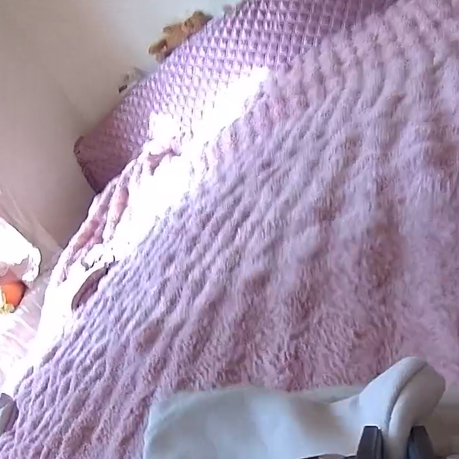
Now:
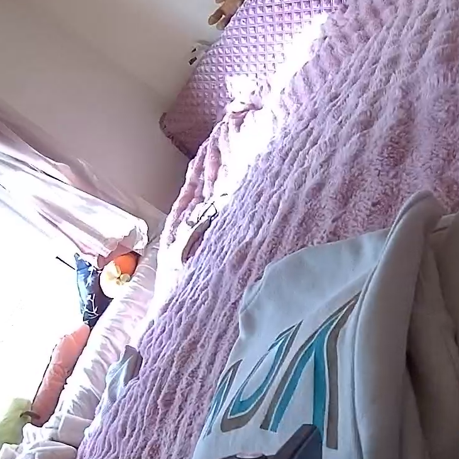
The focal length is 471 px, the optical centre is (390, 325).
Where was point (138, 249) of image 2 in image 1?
[26, 280]
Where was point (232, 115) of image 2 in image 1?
[148, 156]
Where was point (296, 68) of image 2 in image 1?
[225, 122]
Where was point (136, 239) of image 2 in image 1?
[26, 269]
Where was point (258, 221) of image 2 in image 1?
[171, 293]
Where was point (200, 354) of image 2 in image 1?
[97, 450]
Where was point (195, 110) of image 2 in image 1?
[112, 142]
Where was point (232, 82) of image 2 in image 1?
[156, 121]
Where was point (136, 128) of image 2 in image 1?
[50, 147]
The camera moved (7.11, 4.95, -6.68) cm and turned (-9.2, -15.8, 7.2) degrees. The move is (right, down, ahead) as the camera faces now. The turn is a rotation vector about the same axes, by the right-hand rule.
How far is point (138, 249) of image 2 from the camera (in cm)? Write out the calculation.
Same point in image 1: (26, 280)
Lens distortion: too large to triangulate
Depth ≈ 177.3 cm
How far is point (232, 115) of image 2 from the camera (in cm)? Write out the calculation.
Same point in image 1: (148, 156)
Lens distortion: too large to triangulate
Depth ≈ 182.0 cm
